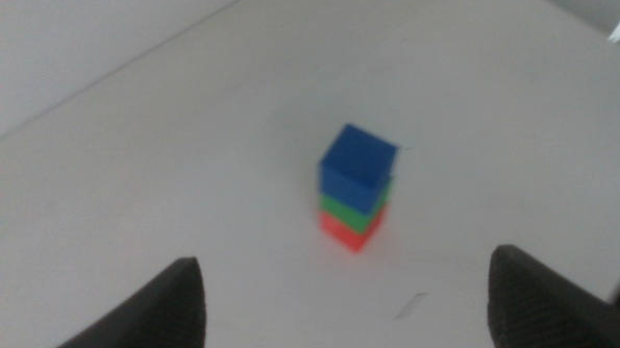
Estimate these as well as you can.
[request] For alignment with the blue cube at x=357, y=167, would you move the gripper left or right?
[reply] right
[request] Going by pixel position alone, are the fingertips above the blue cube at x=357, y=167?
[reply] no
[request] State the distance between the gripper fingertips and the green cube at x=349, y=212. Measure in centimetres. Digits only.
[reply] 31.5
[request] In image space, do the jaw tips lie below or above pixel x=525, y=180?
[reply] below
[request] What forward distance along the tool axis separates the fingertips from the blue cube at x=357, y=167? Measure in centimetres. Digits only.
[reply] 26.7
